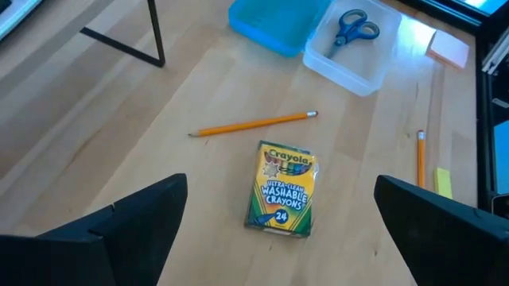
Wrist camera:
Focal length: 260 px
For alignment with the orange pencil at pixel [216, 130], what lateral step should the arm take? (Unit: centimeters) 6 centimetres to the left
Lateral offset direction of the yellow-green crayon box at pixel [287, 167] relative to the TCP: left or right? right
What's the depth of the orange pencil at pixel [216, 130] in this frame? (Unit: centimeters) 34 centimetres
how far till the fingertips are even with the yellow-green crayon box
(Unit: centimeters) 19 centimetres
